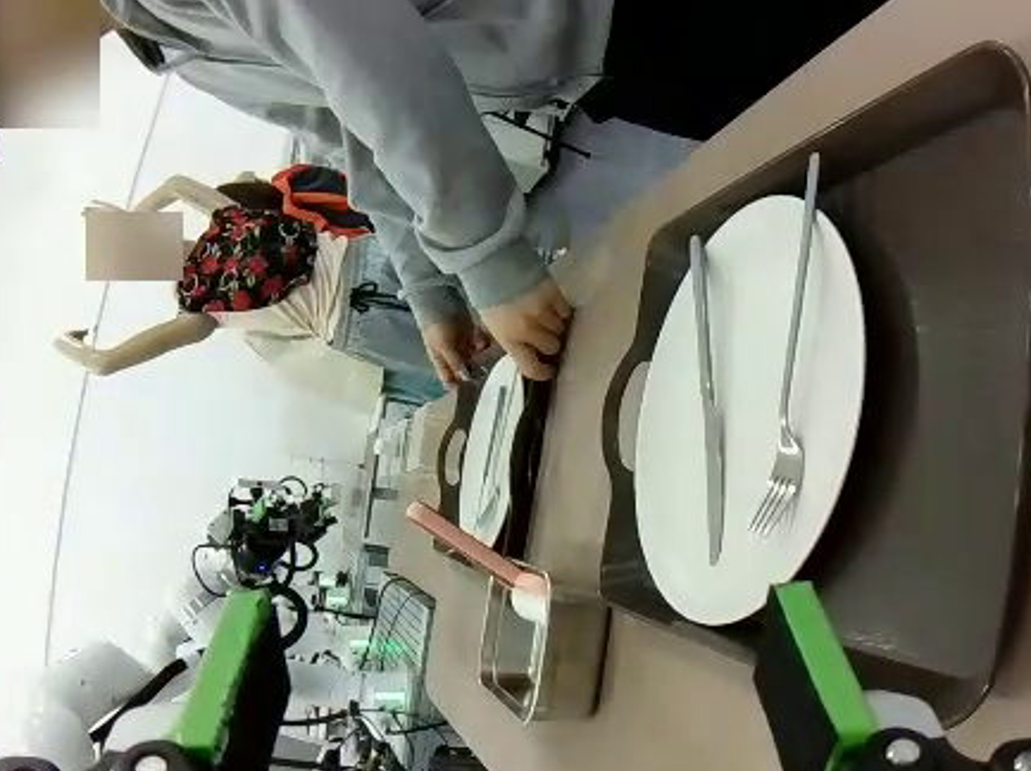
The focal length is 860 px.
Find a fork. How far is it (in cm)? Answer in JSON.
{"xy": [784, 481], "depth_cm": 45.1}
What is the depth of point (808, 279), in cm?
45.9
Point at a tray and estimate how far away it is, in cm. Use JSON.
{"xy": [932, 193], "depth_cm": 38.8}
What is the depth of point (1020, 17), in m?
0.344
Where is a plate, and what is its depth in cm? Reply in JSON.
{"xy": [753, 253], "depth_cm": 52.2}
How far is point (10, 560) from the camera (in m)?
3.661
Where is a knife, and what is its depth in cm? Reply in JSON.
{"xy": [698, 260], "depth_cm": 57.5}
